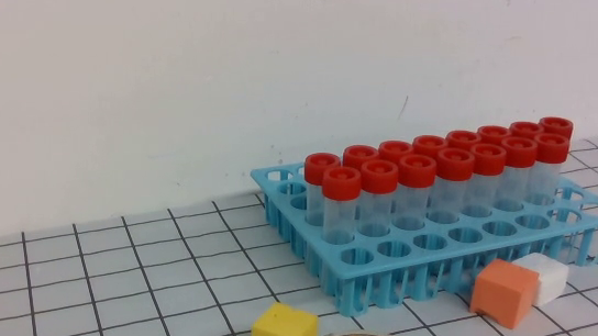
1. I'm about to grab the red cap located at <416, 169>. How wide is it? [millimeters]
Something like 27 millimeters.
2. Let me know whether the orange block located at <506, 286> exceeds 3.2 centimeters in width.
Yes
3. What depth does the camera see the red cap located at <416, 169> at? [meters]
0.518 meters, roughly.
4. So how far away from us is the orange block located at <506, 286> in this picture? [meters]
Estimated at 0.506 meters.
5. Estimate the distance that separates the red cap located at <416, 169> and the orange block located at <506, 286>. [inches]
About 4.4 inches.
